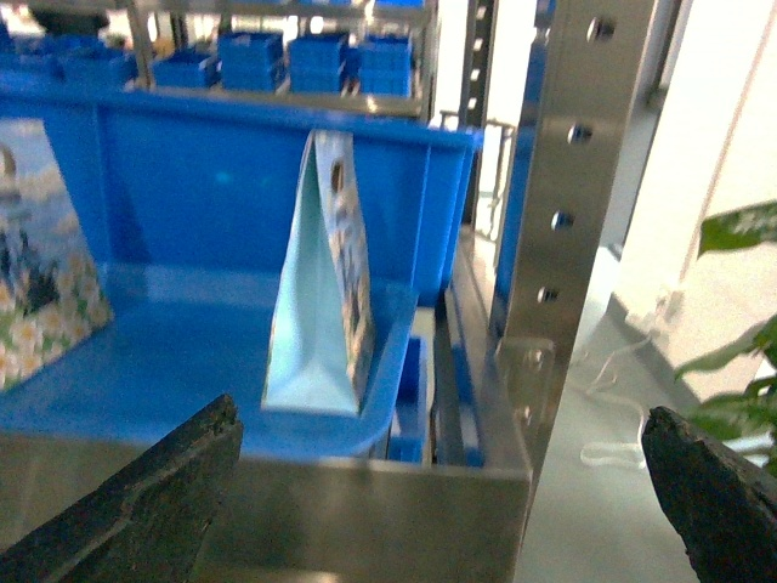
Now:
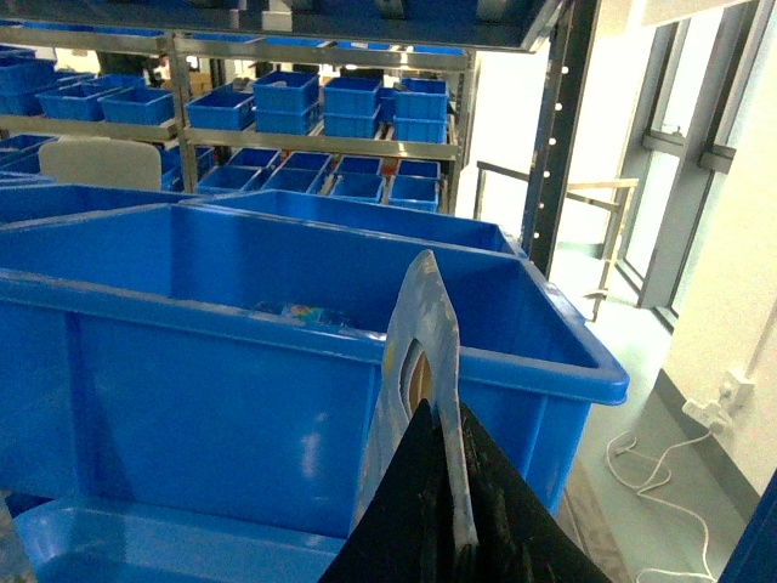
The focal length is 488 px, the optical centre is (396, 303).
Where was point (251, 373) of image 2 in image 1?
[231, 145]
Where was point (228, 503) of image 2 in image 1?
[220, 255]
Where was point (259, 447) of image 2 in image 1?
[239, 205]
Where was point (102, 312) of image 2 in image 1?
[125, 102]
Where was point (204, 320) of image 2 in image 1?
[197, 103]
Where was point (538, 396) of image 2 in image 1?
[425, 147]
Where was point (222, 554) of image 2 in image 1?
[218, 286]
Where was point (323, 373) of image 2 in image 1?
[281, 140]
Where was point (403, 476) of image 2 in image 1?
on the gripper
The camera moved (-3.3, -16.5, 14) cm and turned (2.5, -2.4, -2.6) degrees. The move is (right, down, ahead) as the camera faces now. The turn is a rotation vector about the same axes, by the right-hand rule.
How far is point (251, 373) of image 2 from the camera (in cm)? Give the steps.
In image 1: (231, 145)
Lens distortion: small
With the camera's turn undone = (231, 145) rotated by (-2.5, 2.4, 2.6) degrees = (262, 163)
Parallax in y = 163 − 373 = -210 px
Pixels from centre = 163 − 303 = -140 px
Depth = (focal length × move down − pixels from centre × move ahead) / parallax = (488 × (-16.5) − (-140) × 14) / (-210) = (-8052 − (-1960)) / (-210) = -6092 / (-210) = 29.0 cm
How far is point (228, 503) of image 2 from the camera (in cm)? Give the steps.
In image 1: (220, 255)
Lens distortion: small
With the camera's turn undone = (220, 255) rotated by (-2.5, 2.4, 2.6) degrees = (245, 270)
Parallax in y = 270 − 503 = -233 px
Pixels from centre = 270 − 303 = -33 px
Depth = (focal length × move down − pixels from centre × move ahead) / parallax = (488 × (-16.5) − (-33) × 14) / (-233) = (-8052 − (-462)) / (-233) = -7590 / (-233) = 32.6 cm
